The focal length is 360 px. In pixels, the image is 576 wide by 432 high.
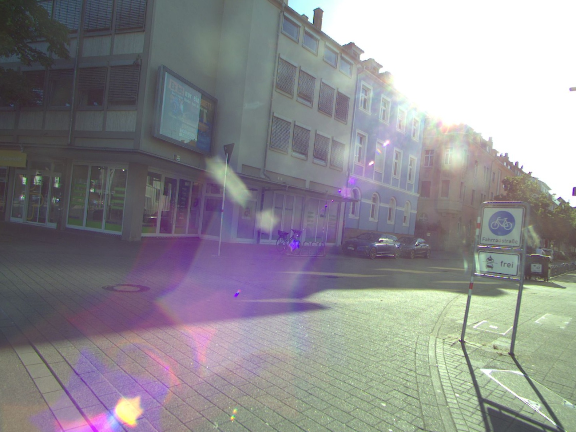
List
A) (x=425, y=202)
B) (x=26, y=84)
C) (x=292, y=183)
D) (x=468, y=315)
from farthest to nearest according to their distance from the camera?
(x=425, y=202) > (x=292, y=183) > (x=26, y=84) > (x=468, y=315)

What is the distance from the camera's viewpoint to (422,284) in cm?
1221

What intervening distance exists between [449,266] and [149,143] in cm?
1773

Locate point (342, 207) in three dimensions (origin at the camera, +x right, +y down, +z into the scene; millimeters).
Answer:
(3762, -514, 24366)

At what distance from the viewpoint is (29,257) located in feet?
29.3

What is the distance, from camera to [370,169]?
26.8 m

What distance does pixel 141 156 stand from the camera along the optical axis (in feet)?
41.2

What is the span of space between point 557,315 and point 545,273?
38.5 ft

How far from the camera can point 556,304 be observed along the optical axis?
10.1 meters

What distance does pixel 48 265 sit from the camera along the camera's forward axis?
809 centimetres

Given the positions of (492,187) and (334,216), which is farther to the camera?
(492,187)

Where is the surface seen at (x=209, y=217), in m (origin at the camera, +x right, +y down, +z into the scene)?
(-4.00, 0.06, 18.72)

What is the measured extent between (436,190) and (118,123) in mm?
34503

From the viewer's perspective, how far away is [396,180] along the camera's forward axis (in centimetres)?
2981

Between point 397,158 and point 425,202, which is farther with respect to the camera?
point 425,202

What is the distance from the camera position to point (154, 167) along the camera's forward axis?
1559 centimetres

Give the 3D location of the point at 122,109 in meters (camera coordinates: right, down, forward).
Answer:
(-6.66, -4.14, 15.06)

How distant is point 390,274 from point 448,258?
16.7m

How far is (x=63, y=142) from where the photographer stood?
16.4m

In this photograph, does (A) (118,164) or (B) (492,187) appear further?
(B) (492,187)

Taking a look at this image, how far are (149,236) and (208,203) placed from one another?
4.17m

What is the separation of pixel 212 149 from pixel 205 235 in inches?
168

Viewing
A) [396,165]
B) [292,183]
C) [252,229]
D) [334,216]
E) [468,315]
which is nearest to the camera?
[468,315]
